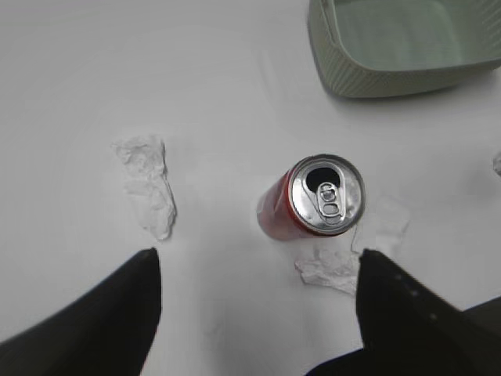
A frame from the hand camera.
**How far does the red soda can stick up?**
around 14.1 centimeters

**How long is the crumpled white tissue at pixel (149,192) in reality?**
around 10.1 centimeters

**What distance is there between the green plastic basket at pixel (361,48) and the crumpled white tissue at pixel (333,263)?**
around 24.9 centimeters

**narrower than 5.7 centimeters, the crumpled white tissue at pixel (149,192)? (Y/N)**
Y

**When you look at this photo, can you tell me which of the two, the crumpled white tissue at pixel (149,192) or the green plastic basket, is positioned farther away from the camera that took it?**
the green plastic basket

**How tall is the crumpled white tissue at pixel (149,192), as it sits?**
around 2.4 centimeters

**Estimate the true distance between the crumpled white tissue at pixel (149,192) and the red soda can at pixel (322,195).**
around 17.7 centimeters

